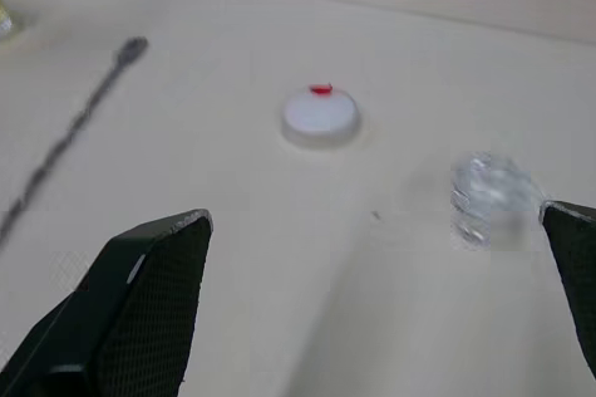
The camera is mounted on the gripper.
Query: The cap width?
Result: 40 millimetres
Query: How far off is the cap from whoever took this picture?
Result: 247 millimetres
